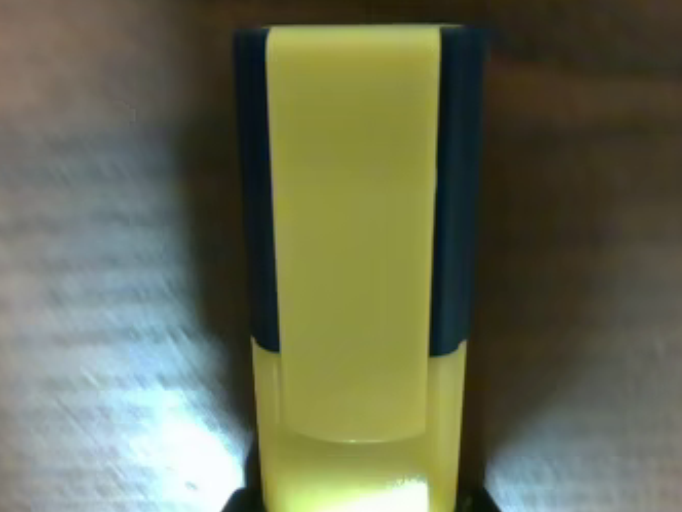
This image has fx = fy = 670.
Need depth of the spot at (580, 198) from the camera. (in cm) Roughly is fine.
Approximately 8 cm
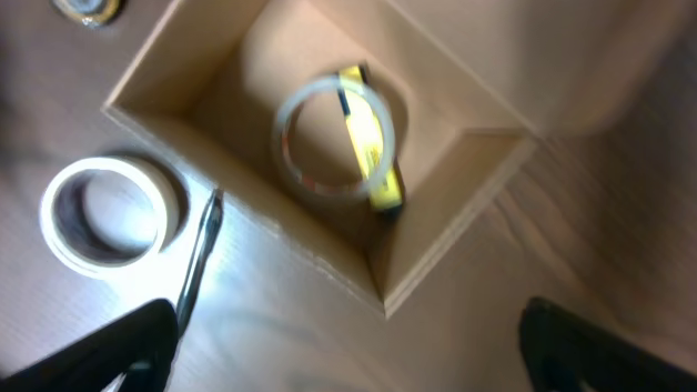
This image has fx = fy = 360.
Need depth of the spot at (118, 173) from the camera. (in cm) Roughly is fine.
Approximately 29 cm
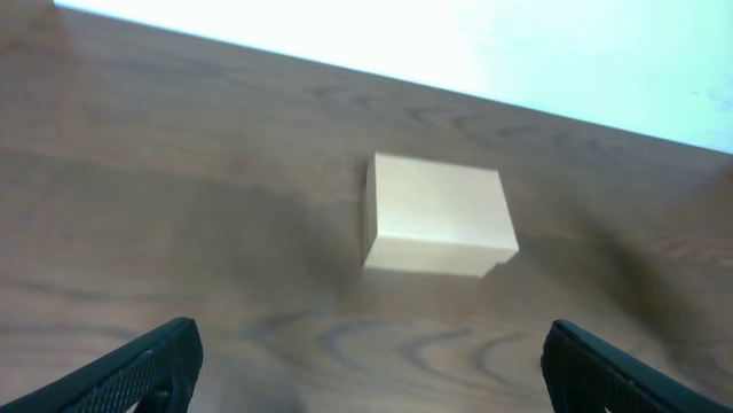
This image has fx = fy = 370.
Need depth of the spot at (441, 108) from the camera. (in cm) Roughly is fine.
Approximately 79 cm
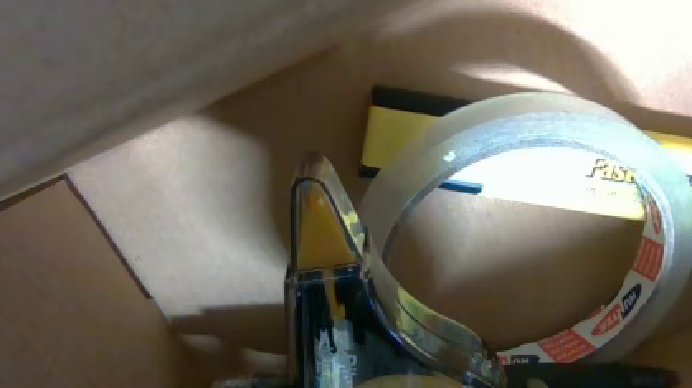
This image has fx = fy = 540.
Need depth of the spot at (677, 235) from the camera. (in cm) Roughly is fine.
Approximately 13 cm
